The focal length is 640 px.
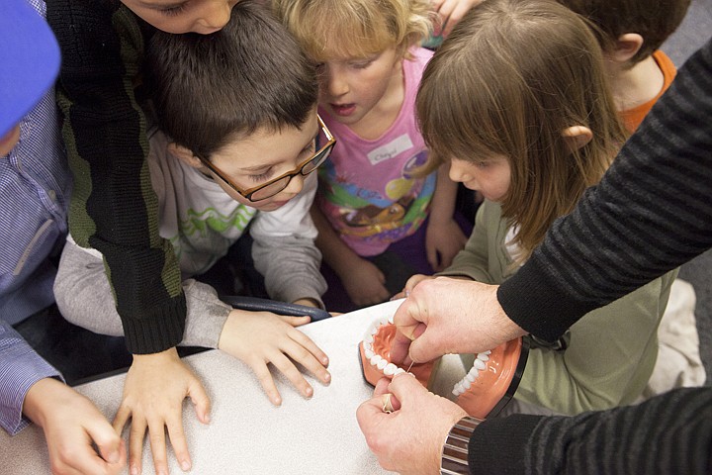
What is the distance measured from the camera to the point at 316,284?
3.86ft

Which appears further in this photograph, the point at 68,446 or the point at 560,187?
the point at 560,187

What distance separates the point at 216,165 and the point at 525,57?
458 mm

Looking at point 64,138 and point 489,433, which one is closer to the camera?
point 489,433

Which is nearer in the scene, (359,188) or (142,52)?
(142,52)

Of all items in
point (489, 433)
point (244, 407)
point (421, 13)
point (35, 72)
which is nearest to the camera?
point (35, 72)

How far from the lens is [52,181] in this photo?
92 cm

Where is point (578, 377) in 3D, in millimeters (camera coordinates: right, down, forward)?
(318, 201, 910)

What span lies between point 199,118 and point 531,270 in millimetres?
491

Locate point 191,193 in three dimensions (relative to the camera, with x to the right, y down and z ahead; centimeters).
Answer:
(-28, -7, 108)

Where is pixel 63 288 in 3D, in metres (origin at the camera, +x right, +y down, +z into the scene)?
(-0.45, 0.08, 0.97)

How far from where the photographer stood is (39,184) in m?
0.90

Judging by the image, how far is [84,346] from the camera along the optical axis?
1125mm

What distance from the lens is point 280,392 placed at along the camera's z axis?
32.4 inches

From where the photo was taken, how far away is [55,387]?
31.6 inches

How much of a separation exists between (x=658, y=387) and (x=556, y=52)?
0.93 metres

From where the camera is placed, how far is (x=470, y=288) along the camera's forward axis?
2.68 feet

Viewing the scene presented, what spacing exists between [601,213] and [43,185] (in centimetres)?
74

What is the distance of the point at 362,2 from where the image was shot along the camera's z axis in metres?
1.00

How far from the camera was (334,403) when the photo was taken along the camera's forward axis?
81cm

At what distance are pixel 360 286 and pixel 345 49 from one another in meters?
0.57

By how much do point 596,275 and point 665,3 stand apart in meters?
0.69

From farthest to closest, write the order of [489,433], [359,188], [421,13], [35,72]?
[359,188] → [421,13] → [489,433] → [35,72]
